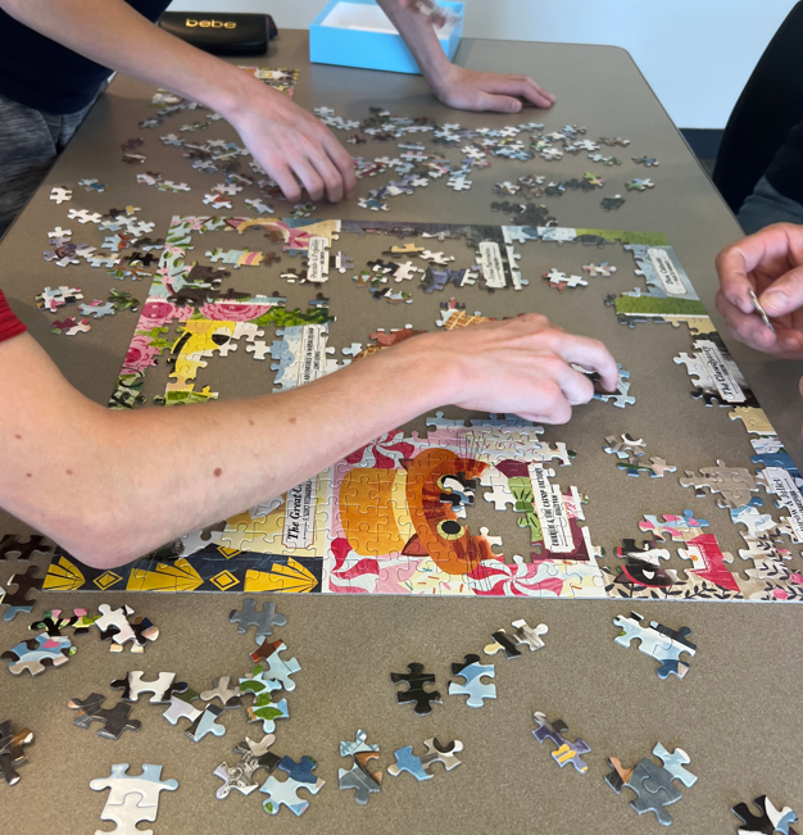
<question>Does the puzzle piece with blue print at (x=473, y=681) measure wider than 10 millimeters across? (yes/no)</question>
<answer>Yes.</answer>
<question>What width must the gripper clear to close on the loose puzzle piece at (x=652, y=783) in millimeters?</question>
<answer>Looks like 36 millimeters.</answer>
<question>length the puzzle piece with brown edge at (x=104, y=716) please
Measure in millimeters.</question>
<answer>It comes to about 32 millimeters.</answer>
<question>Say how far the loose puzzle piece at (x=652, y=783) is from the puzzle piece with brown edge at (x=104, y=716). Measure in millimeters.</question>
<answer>It's about 232 millimeters.</answer>
